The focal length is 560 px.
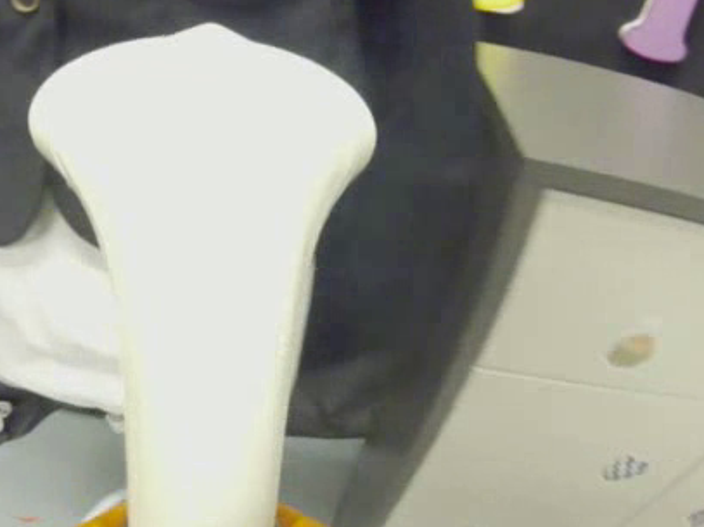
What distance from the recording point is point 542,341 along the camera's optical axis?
0.335 meters

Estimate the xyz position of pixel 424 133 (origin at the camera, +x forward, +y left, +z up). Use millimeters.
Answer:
(335, -48, 91)

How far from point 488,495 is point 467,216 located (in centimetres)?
28.4

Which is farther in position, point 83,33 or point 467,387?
point 467,387

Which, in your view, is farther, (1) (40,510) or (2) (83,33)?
(1) (40,510)

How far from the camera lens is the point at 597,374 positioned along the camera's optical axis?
0.347m

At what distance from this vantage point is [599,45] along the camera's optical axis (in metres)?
0.655

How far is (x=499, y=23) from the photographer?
64.2cm

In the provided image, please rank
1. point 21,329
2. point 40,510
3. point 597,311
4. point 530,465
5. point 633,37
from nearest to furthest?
point 597,311, point 21,329, point 530,465, point 633,37, point 40,510

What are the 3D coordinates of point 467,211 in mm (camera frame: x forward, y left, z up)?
(361, -78, 39)

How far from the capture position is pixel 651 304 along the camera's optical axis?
0.303 metres

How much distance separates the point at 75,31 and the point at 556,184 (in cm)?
27.4

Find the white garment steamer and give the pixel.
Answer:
[201,351]

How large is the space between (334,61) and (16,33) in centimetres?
18.5

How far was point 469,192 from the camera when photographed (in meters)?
0.353

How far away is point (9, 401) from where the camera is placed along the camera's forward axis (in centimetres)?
127.2

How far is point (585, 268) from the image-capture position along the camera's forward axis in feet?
0.970

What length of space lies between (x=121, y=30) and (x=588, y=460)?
0.483 meters
